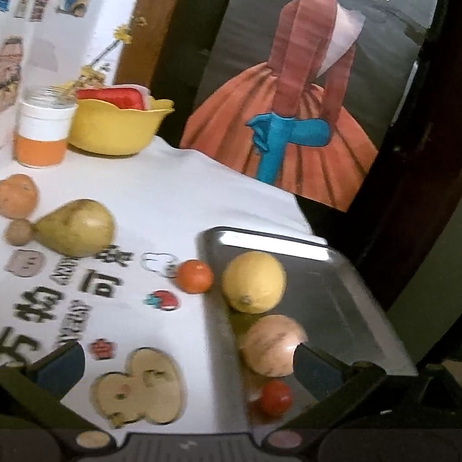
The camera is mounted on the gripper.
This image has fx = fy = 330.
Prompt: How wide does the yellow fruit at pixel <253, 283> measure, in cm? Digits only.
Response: 5.7

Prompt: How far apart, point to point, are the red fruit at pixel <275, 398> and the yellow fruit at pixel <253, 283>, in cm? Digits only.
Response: 10.1

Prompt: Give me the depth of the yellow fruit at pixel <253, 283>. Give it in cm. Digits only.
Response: 27.2

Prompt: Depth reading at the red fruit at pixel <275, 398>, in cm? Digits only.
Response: 20.7

